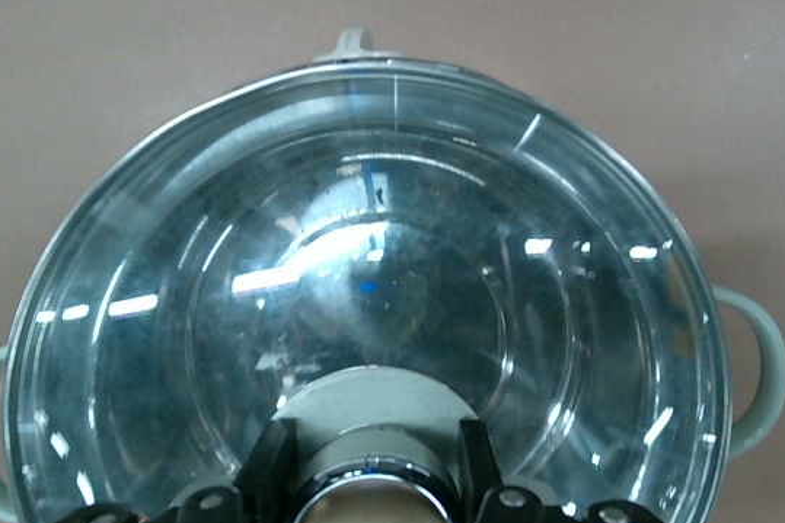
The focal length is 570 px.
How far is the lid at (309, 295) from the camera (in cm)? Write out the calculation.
True span ≈ 22.2 cm
Edges: (26, 293), (710, 299)
Span in pixels = √((710 − 26)² + (299 − 293)²) = 684 px
Distance = focal length × true span ÷ span in pixels = 570 × 22.2 ÷ 684 = 18.5 cm
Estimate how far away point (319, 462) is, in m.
0.14
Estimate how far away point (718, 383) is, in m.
0.19
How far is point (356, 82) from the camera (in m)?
0.18
